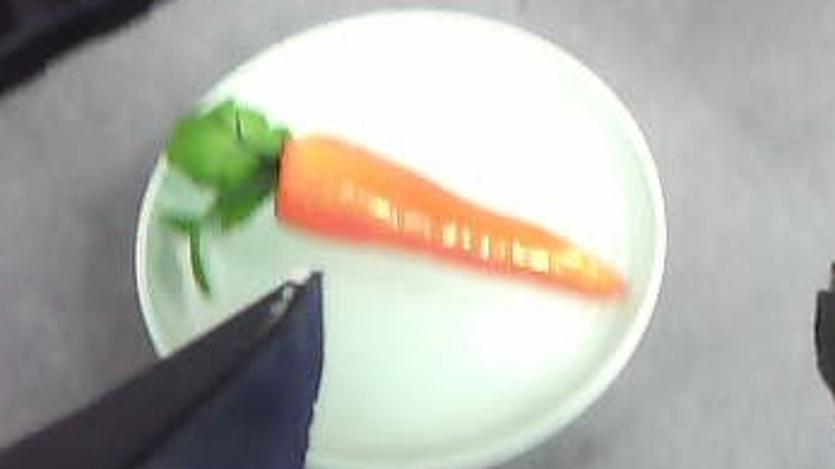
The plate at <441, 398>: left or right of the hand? Left, no doubt.
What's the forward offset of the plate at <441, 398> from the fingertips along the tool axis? Around 8.8 in to go.
